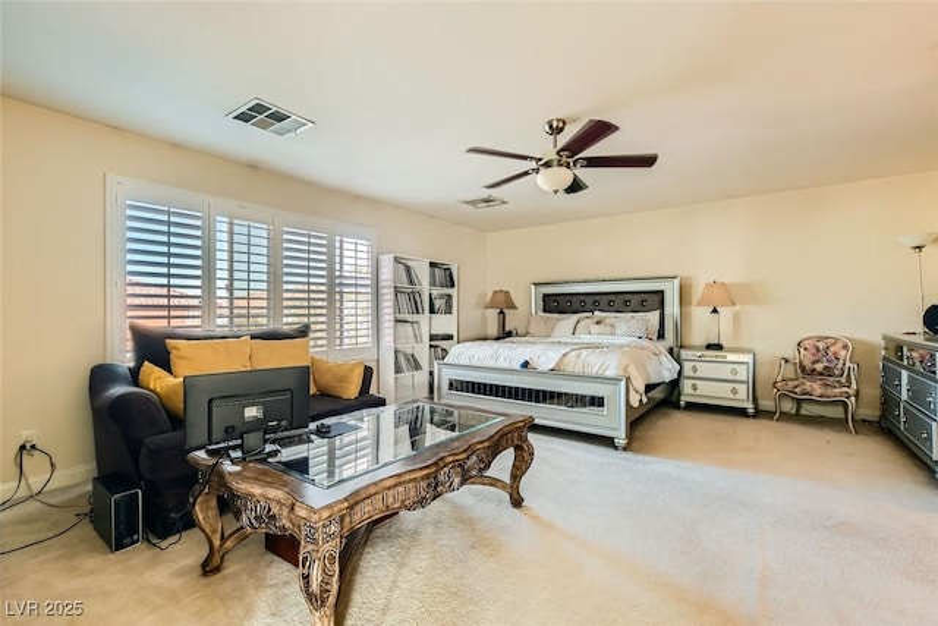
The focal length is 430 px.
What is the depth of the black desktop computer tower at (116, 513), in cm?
204.5
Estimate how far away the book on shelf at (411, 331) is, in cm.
522.7
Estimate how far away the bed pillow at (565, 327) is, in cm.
552.5
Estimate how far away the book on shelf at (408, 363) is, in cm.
517.8
